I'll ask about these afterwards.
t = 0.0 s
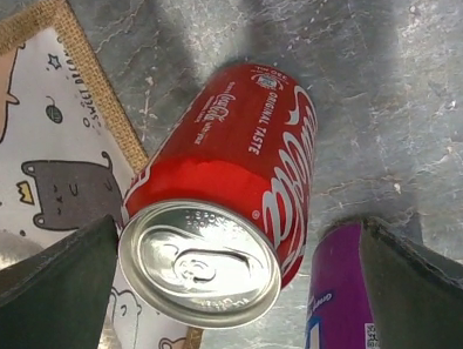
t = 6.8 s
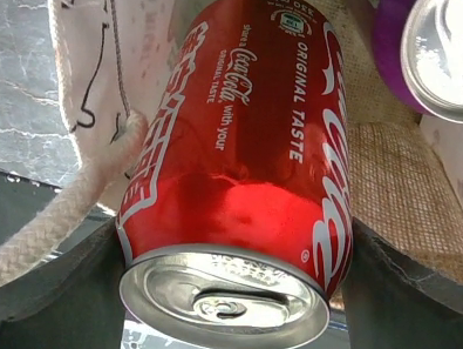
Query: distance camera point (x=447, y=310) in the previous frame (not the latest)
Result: 8.5cm
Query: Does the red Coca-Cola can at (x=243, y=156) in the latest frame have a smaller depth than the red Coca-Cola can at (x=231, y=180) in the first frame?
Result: yes
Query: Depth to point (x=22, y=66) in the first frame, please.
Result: 20.3cm
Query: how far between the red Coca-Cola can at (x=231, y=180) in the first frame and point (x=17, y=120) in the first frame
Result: 10.7cm
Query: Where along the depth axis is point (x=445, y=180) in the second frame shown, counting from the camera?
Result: 20.3cm
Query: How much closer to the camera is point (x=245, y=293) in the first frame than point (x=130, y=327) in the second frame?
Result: 24.0cm
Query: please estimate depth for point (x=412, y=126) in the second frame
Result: 24.7cm
